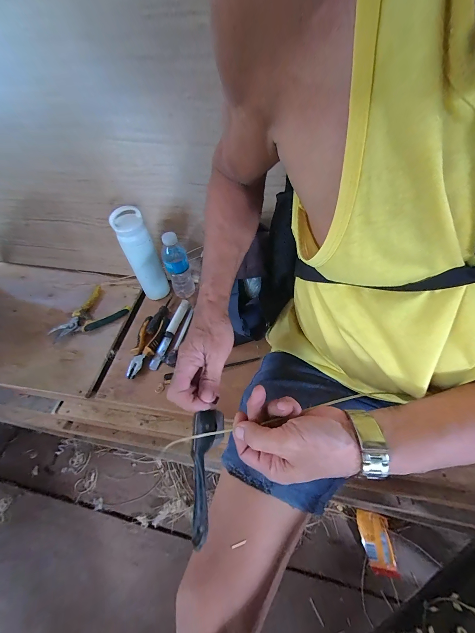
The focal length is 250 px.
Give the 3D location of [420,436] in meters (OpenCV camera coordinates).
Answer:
(0.168, 0.111, 0.230)

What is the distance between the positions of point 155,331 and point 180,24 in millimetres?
553

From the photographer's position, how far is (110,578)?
1.883ft

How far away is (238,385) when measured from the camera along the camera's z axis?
51.6 centimetres

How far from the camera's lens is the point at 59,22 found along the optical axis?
458 mm

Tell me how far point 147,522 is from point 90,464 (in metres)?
0.237

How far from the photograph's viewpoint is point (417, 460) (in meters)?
0.222

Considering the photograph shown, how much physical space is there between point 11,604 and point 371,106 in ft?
3.375

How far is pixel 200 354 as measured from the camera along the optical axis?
308mm

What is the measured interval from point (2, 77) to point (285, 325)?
88.9 centimetres

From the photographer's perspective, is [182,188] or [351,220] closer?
[351,220]

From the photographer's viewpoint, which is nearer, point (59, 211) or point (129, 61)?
point (129, 61)

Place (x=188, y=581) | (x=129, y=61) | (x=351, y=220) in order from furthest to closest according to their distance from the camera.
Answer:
(x=129, y=61) → (x=188, y=581) → (x=351, y=220)

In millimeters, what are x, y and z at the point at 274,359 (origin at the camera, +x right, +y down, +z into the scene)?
(65, 75, 442)

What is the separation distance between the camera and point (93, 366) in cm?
56.0

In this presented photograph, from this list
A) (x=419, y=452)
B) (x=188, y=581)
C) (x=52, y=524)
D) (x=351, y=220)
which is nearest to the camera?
(x=351, y=220)

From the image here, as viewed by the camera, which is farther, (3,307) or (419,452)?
(3,307)

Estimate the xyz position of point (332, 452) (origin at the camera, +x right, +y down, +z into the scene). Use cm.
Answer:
(8.5, 12.1, 22.2)

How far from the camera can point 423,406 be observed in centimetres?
25.5

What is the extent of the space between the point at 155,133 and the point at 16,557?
1.013 metres

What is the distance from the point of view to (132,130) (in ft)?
1.625

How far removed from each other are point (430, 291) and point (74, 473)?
91.6 centimetres

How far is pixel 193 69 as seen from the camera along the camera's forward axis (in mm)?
428
